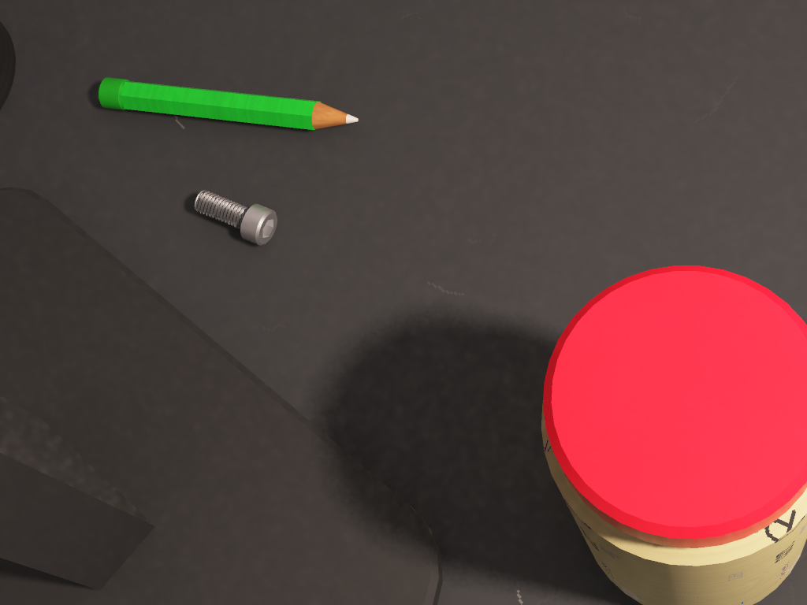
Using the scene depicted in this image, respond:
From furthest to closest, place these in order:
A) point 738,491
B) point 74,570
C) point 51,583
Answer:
point 51,583, point 74,570, point 738,491

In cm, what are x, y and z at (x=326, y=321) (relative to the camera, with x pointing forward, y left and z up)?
(42.7, 2.5, -0.6)

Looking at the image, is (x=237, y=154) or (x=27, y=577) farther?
(x=237, y=154)

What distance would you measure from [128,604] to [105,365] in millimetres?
77

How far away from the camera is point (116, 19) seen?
1.596ft

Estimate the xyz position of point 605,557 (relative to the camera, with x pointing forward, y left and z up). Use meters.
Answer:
(0.322, -0.049, -0.062)

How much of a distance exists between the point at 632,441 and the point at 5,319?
0.25m

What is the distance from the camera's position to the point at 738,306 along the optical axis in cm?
27.8

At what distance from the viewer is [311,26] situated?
467 millimetres

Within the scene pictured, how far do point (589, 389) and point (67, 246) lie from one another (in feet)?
0.75

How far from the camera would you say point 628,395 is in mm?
276

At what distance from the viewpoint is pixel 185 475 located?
0.41m

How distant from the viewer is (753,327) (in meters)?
0.28

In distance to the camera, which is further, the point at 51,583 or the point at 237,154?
the point at 237,154

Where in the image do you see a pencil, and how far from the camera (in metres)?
(219, 105), 0.452 metres

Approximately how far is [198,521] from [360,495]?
0.05m

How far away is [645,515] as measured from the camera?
26.7cm

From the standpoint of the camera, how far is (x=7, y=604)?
1.336 feet
